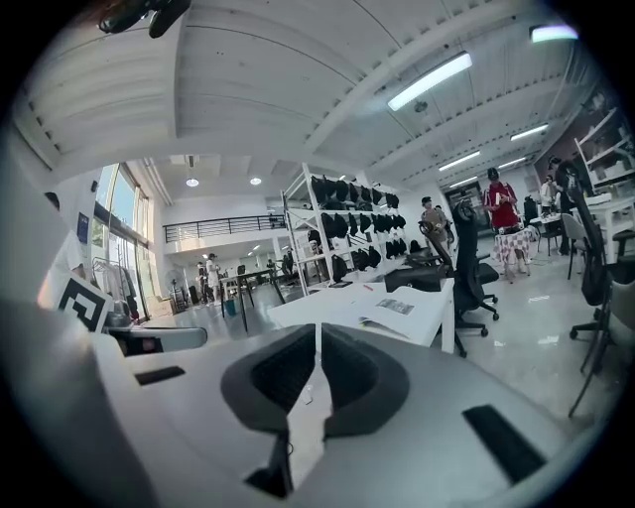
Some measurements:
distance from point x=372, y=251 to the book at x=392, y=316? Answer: ~139.7 centimeters.
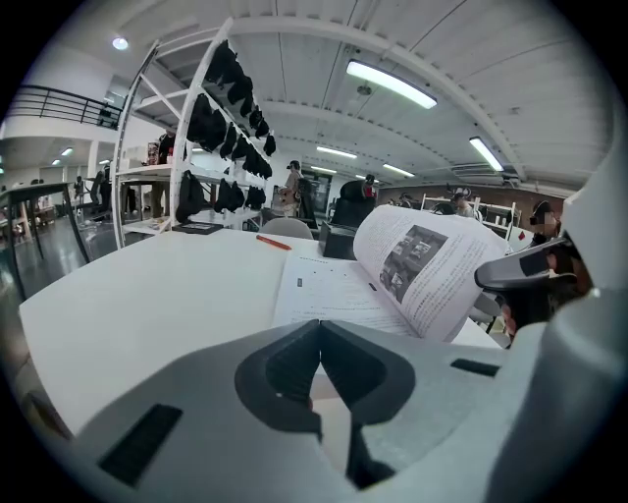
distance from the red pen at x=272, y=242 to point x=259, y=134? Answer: ~168.3 centimeters.
